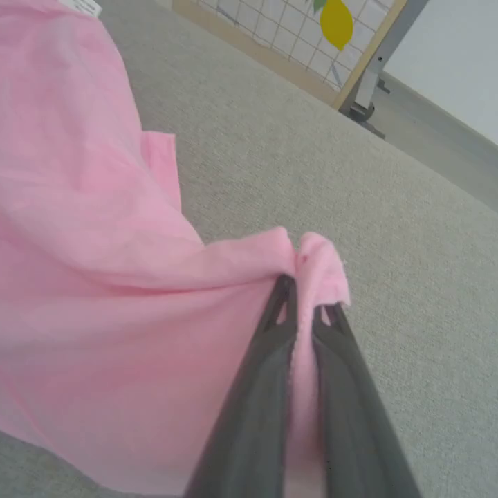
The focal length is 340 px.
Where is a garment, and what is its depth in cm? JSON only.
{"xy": [48, 305], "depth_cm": 14.9}
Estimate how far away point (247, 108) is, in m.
0.308
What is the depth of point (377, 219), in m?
0.311
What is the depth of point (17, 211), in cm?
14.6
